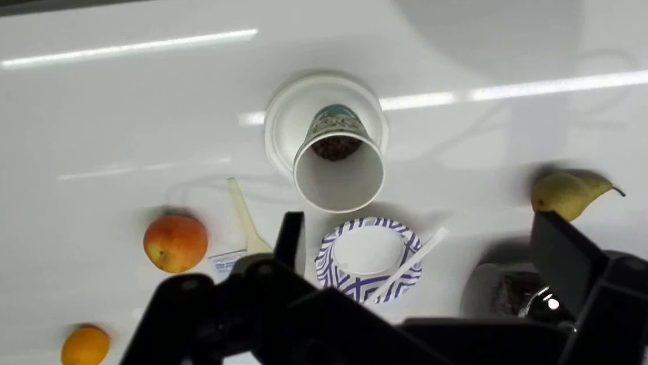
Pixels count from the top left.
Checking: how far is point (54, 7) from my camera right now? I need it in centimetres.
44.1 cm

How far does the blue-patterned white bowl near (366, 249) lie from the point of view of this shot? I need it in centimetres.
59.9 cm

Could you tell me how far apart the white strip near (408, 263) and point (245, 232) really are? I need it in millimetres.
227 mm

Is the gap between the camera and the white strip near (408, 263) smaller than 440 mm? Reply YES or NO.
NO

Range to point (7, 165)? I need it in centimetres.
53.6 cm

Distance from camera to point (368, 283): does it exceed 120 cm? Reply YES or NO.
NO

